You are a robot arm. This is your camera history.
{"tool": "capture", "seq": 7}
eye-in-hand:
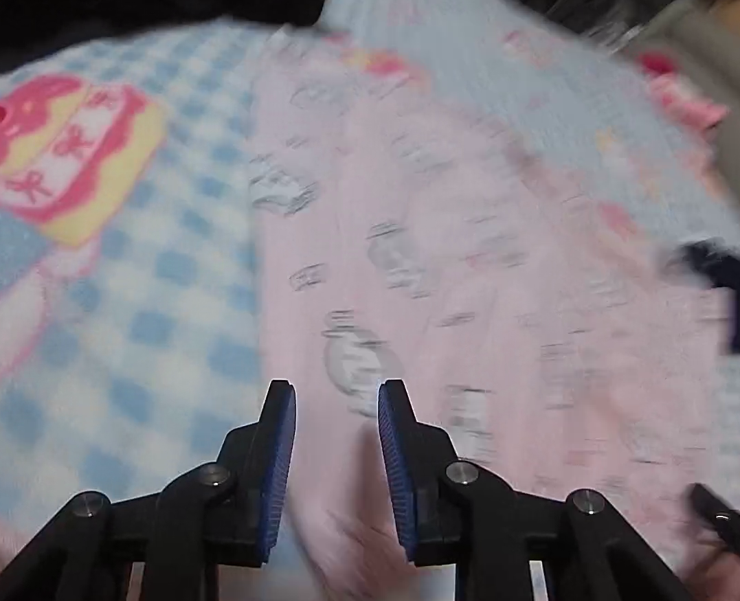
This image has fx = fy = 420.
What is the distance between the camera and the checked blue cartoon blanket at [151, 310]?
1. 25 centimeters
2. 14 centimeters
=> 2.
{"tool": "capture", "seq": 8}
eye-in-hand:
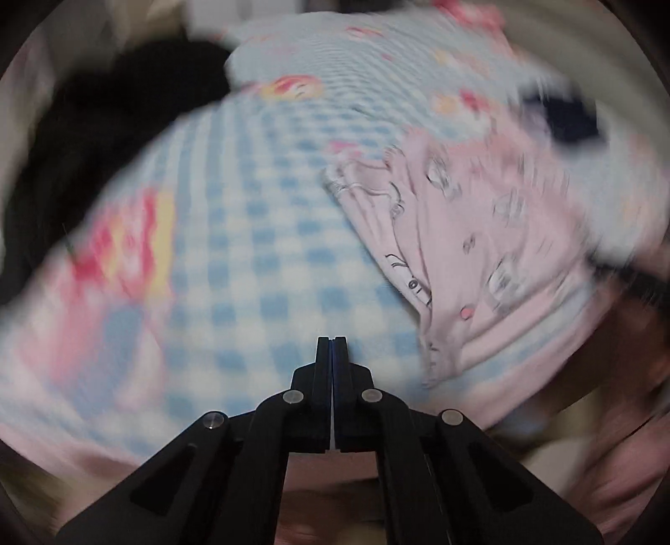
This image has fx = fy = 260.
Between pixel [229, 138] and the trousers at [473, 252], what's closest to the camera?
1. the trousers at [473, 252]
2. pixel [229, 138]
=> 1.
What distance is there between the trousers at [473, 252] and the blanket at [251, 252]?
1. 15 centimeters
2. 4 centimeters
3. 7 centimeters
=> 1.
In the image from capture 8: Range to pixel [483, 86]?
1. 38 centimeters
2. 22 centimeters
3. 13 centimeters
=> 1.
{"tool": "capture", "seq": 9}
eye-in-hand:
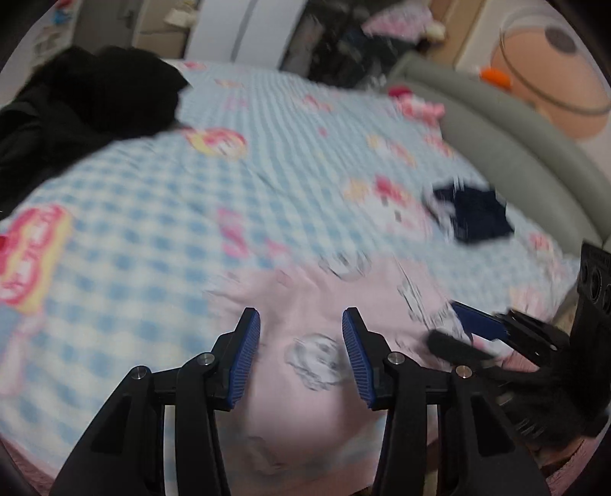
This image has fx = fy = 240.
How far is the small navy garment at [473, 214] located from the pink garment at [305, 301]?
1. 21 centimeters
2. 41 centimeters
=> 2.
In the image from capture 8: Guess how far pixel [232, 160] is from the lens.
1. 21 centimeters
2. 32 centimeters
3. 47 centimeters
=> 1.
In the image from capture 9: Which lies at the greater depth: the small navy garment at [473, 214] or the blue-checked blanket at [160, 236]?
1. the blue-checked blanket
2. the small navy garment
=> 2.
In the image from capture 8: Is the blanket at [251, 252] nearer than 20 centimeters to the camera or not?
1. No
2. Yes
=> 2.
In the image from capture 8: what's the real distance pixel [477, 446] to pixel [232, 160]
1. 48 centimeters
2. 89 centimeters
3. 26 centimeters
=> 3.
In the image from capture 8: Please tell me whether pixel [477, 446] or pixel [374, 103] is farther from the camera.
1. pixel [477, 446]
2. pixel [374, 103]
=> 2.
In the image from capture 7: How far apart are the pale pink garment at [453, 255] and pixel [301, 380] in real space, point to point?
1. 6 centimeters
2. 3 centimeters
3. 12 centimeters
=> 3.
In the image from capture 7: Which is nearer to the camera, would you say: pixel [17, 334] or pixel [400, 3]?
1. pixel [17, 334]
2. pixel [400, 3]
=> 1.
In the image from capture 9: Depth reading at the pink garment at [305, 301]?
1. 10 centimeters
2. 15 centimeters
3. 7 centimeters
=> 2.
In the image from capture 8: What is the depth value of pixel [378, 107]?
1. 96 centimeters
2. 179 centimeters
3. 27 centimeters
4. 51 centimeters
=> 3.
